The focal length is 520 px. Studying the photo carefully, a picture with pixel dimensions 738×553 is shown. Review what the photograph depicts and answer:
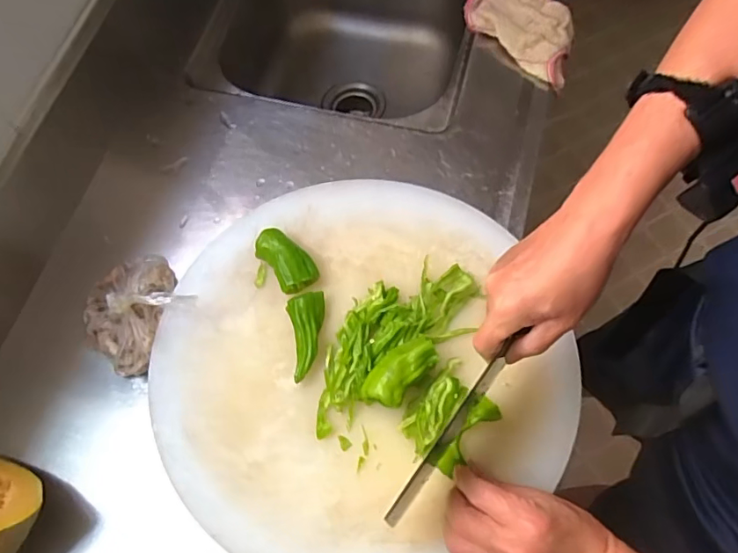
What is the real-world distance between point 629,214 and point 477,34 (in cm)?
47.2

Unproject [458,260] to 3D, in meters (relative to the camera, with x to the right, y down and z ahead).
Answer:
(0.092, -0.015, 0.548)

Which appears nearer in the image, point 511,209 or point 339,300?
point 339,300

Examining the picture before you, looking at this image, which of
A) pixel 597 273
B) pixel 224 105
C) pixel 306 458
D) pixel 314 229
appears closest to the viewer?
pixel 597 273

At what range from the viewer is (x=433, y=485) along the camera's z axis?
0.450 metres

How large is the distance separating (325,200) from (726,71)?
1.177 ft

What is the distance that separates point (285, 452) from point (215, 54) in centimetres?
56.4

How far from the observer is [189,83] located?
0.700 meters

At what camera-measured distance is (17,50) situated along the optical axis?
52.1 centimetres

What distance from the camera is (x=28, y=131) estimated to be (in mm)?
540

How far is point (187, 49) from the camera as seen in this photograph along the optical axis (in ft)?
2.391

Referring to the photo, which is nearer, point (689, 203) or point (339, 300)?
point (689, 203)

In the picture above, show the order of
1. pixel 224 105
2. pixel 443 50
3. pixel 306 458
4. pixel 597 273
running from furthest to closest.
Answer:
pixel 443 50, pixel 224 105, pixel 306 458, pixel 597 273

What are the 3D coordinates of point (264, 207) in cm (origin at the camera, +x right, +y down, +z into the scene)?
(-11.7, -7.4, 57.5)

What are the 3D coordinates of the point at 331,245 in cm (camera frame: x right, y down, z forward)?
(-4.2, -3.2, 56.2)

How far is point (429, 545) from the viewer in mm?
434

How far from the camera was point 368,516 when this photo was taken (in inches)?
17.39

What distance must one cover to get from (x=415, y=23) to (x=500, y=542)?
857 mm

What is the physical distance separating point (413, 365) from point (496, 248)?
169 mm

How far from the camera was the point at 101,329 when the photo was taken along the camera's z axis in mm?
526

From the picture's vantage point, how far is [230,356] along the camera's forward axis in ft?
1.668

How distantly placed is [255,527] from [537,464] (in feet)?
0.829

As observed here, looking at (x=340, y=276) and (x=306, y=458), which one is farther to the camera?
(x=340, y=276)
